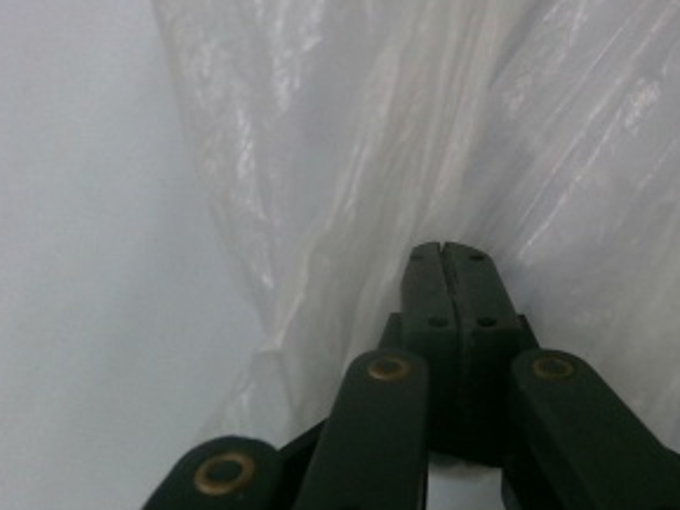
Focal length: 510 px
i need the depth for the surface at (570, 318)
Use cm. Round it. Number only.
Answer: 12
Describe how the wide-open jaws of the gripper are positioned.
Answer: The gripper's jaws aren't wide open; they are closed together.
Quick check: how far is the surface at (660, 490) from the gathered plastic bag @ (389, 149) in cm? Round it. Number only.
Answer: 9
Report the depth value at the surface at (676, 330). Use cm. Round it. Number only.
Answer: 11
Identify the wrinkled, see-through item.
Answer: It is clear plastic, which looks like a plastic bag.
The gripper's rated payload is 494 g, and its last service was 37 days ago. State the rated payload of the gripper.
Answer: 494 g
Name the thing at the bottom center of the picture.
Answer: It is a black robotic gripper.
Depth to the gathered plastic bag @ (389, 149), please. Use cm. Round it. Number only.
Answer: 12
